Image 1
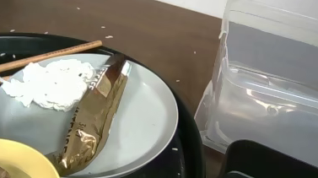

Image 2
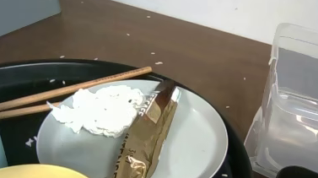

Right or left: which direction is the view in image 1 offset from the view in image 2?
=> right
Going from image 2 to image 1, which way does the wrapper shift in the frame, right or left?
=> left
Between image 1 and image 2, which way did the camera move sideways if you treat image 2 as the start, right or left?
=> right
